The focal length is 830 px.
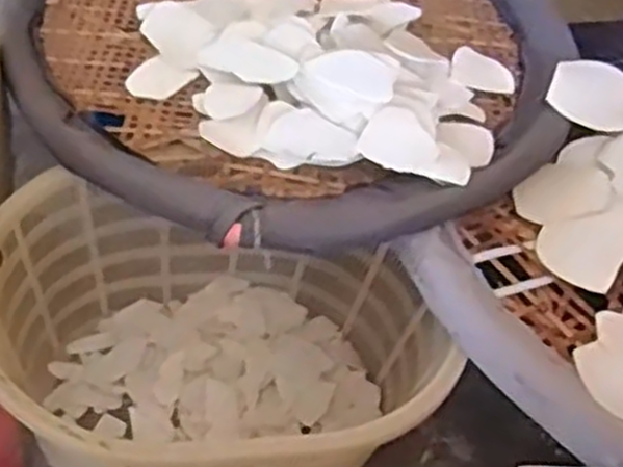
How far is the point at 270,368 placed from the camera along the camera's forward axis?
3.810 feet

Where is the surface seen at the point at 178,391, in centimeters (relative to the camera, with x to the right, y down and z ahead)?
(-18.3, 21.7, 112.6)

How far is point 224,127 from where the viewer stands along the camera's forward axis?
1060mm

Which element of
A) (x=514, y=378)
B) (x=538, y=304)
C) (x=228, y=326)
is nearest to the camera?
(x=514, y=378)

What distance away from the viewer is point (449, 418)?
4.001ft

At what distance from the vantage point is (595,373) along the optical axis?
92.4cm

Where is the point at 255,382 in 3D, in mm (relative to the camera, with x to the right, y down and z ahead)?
(-78, 204, 1138)

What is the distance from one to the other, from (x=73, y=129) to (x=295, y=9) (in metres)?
0.397

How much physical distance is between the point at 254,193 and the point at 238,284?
0.764ft

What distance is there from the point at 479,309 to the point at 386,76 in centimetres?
34.3

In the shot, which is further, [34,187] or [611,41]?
[611,41]

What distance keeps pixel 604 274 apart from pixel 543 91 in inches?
12.20

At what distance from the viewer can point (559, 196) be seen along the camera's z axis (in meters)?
1.088

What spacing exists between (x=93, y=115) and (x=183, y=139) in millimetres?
131

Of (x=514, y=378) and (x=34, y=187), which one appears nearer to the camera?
(x=514, y=378)

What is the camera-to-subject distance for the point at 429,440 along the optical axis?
3.767ft

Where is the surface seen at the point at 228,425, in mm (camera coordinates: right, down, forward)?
(-110, 253, 1089)

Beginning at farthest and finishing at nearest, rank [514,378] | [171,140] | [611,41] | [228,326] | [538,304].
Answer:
[611,41] > [228,326] > [171,140] > [538,304] > [514,378]

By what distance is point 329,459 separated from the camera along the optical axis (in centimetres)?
98.7

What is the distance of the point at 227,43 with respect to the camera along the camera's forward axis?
1171 millimetres

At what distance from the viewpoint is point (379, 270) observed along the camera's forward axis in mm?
1151

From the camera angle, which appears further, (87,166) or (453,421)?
(453,421)

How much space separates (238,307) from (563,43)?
2.044 feet
